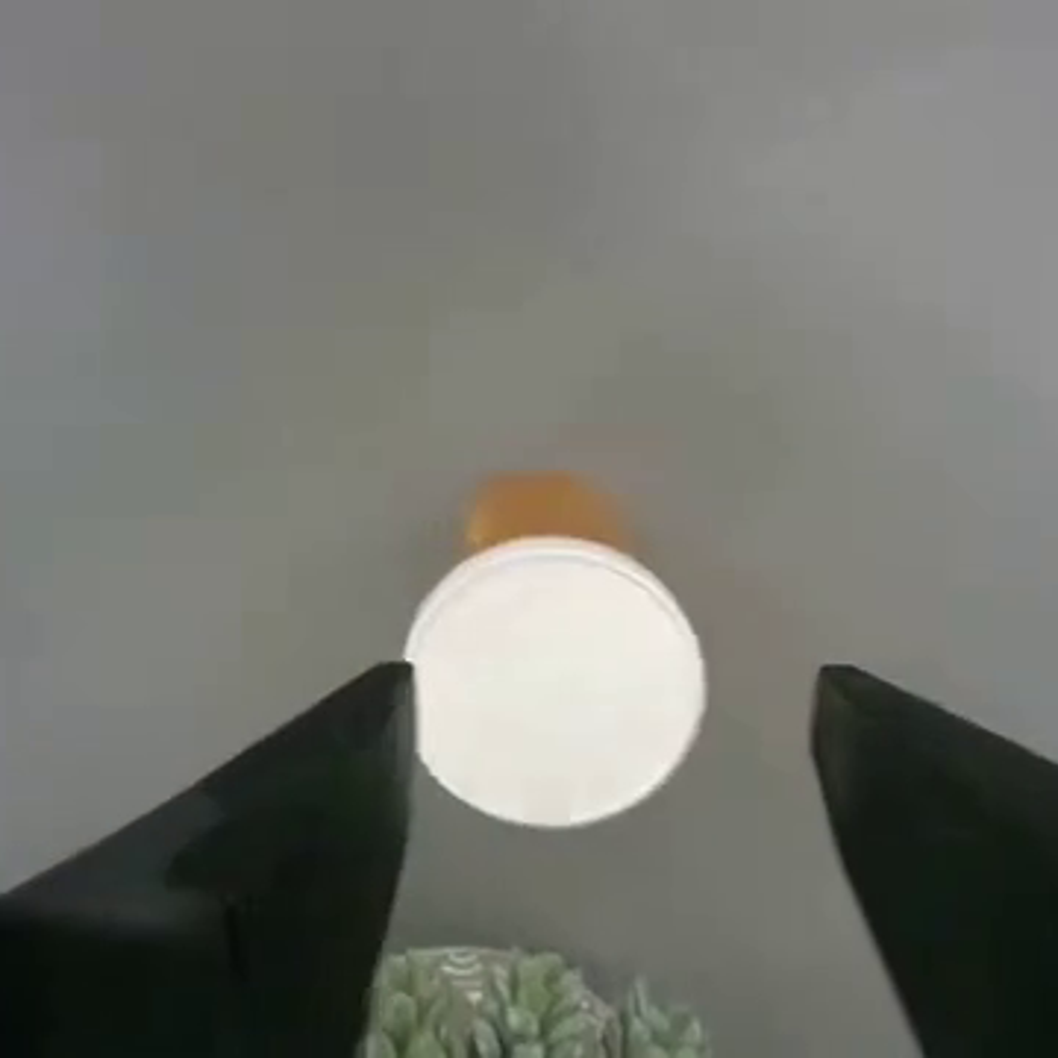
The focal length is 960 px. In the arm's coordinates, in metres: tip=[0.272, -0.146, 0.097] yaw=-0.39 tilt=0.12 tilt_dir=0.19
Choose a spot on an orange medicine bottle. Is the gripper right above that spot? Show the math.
Orange medicine bottle: pixel (553, 683)
Where the gripper would land: (583, 616)
Gap right in the image ~ -0.003 m
Gap up in the image ~ -0.010 m
Image right, in the arm's axes = (cos(yaw), sin(yaw)) = (cos(-0.39), sin(-0.39)) = (0.925, -0.380)
Image up, in the arm's axes = (-sin(yaw), cos(yaw)) = (0.380, 0.925)
Move = gap right * image right + gap up * image up = -0.003 * (0.925, -0.380) + (-0.010) * (0.380, 0.925) = (-0.007, -0.008) m
New position = tip + move = (0.272, -0.146) + (-0.007, -0.008) = (0.265, -0.154) m
Length of the move = sqrt((-0.007)**2 + (-0.008)**2) = 0.011 m
Lined up (within 0.02 m)? 0.011 < 0.02, so yes
